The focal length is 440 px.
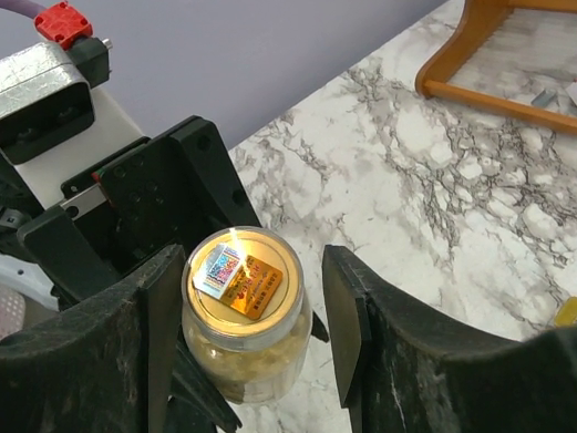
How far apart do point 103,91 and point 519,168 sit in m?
0.40

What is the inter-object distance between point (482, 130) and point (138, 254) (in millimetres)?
410

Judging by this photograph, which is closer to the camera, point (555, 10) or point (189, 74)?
point (555, 10)

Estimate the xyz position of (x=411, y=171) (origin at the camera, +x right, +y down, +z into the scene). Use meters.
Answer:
(0.140, -0.052, 0.501)

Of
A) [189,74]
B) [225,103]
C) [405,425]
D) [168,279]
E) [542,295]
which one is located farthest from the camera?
[225,103]

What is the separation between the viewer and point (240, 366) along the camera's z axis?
15.4 cm

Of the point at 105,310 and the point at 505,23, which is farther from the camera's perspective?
the point at 505,23

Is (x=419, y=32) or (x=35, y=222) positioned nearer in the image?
(x=35, y=222)

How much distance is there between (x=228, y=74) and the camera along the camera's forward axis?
65.7 centimetres

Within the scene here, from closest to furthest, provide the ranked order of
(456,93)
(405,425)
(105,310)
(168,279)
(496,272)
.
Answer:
1. (405,425)
2. (105,310)
3. (168,279)
4. (496,272)
5. (456,93)

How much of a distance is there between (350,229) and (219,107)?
32.1 cm

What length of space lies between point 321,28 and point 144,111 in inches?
11.75

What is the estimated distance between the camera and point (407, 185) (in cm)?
49.3

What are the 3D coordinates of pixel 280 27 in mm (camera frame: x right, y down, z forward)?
(-12, -281, 634)

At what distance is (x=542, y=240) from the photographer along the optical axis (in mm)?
390

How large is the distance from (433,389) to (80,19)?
20.2cm

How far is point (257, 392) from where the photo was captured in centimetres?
18.0

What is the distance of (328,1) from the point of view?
2.074ft

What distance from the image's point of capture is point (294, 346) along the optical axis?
6.31 inches

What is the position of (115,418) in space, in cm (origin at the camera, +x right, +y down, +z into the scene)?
(-3.1, 3.6, 7.7)

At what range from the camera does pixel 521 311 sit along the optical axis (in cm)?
36.6

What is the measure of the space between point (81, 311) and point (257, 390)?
0.11 metres

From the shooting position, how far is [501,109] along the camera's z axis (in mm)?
461
